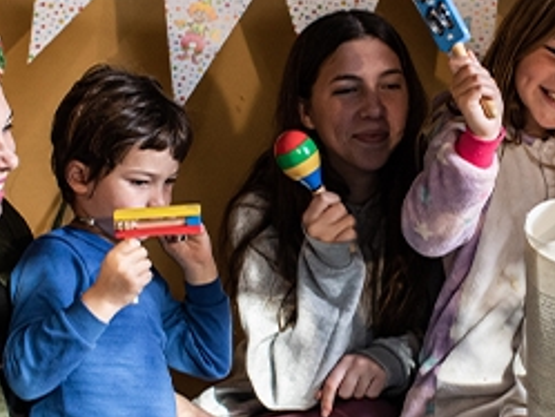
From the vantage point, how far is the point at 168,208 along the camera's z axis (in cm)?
211

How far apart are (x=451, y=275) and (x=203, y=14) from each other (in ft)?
2.70

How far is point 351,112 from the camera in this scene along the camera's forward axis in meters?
2.54

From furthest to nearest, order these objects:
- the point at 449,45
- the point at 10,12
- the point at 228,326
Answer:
the point at 10,12 > the point at 228,326 > the point at 449,45

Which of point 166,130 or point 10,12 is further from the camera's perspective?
point 10,12

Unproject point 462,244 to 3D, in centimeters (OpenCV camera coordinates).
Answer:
(26, 5, 229)

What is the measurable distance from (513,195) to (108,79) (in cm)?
60

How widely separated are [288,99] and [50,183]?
65 cm

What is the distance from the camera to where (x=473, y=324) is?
2275mm

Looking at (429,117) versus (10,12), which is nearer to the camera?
(429,117)

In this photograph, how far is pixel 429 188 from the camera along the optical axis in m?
2.20

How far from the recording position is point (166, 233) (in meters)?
2.09

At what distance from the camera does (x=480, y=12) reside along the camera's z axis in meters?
2.93

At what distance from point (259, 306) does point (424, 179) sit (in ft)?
1.40

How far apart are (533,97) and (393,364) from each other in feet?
1.55

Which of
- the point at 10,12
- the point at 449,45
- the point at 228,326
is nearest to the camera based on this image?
the point at 449,45

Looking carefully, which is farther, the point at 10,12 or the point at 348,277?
the point at 10,12

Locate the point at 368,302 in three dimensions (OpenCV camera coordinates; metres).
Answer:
(0.14, 0.15, 2.52)

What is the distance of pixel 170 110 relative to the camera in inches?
91.0

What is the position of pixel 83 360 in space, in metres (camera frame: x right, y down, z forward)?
(-0.26, 0.20, 2.21)

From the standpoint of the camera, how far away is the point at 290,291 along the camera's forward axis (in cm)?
253

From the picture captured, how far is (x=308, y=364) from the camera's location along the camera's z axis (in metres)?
2.48

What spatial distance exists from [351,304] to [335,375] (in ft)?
0.36
